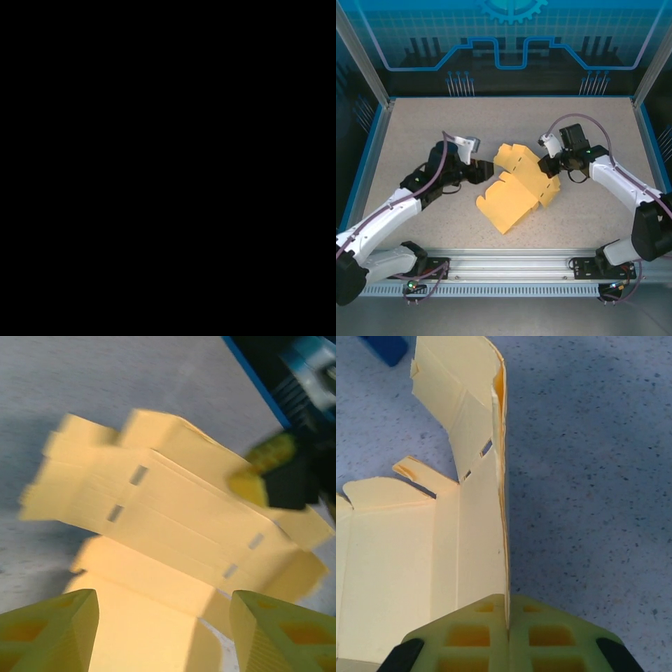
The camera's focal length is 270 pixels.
[request] How far into the scene is the paper box at [167, 511], counting from the camera? Use cm. Number only.
[reply] 26.9
[request] Compute the lateral displacement of the paper box at [167, 511] from the center of the fingertips. Use cm.
[reply] 0.3 to the right
